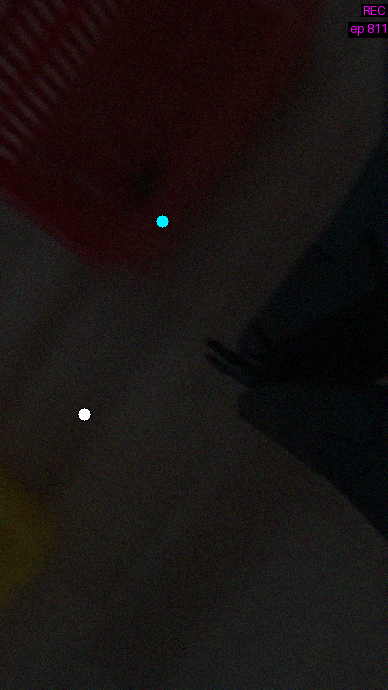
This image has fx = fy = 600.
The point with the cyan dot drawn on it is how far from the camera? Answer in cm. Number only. 25.8
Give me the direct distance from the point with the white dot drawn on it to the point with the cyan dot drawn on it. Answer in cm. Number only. 9.4
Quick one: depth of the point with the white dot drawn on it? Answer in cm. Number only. 28.0
